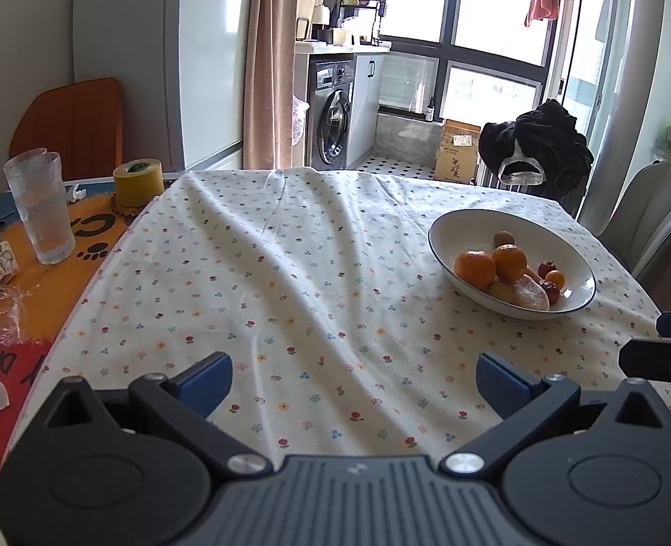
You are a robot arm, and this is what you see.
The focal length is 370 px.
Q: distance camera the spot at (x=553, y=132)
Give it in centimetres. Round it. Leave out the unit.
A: 111
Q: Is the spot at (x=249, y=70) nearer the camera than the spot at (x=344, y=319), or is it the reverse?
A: spot at (x=344, y=319)
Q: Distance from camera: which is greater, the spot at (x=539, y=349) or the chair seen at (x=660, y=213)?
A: chair seen at (x=660, y=213)
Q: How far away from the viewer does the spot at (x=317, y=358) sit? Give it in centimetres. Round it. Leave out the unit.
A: 30
